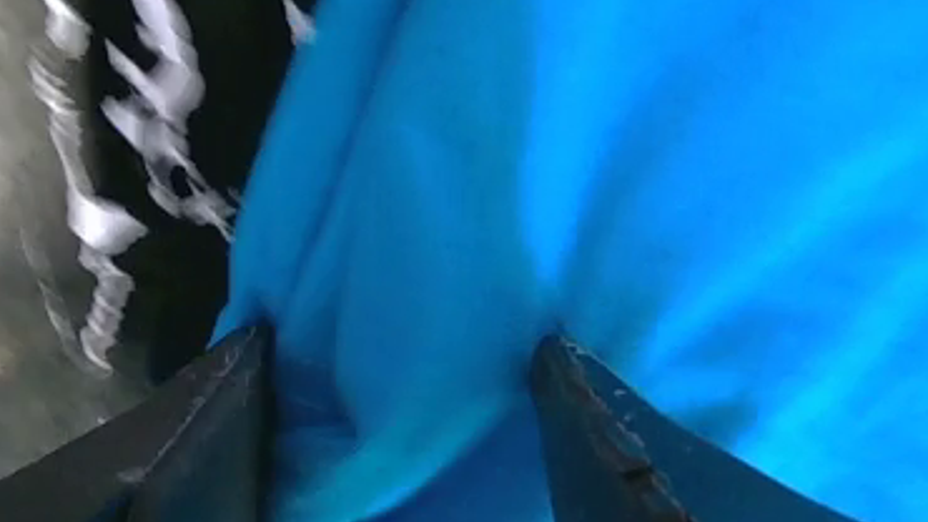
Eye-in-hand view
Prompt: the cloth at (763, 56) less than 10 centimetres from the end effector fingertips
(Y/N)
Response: Y

